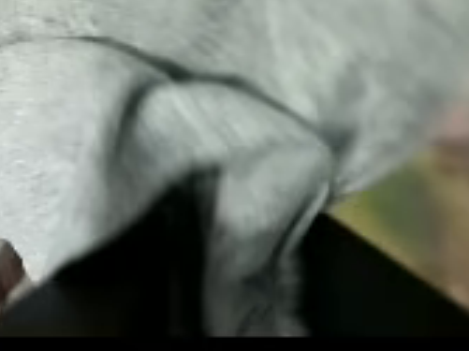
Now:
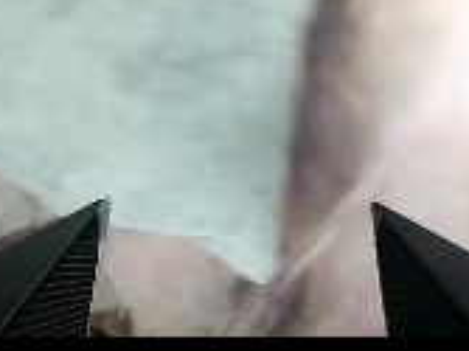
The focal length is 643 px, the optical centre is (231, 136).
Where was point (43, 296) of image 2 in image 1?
on the gripper
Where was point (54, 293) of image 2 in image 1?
on the gripper
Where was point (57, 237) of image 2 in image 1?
on the gripper
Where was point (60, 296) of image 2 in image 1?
on the gripper
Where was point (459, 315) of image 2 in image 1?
on the gripper
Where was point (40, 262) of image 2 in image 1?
on the gripper
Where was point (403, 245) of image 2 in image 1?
on the gripper
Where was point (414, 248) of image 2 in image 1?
on the gripper
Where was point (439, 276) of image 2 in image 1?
on the gripper
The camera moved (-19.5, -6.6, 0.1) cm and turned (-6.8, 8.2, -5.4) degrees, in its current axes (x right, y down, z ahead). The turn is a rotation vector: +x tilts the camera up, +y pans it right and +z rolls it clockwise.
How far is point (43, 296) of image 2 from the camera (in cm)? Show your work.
Same point in image 1: it moves with the camera, so can't triangulate
Depth by eye ≈ 15.1 cm
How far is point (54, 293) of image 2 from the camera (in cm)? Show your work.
Same point in image 1: it moves with the camera, so can't triangulate
Depth by eye ≈ 15.9 cm
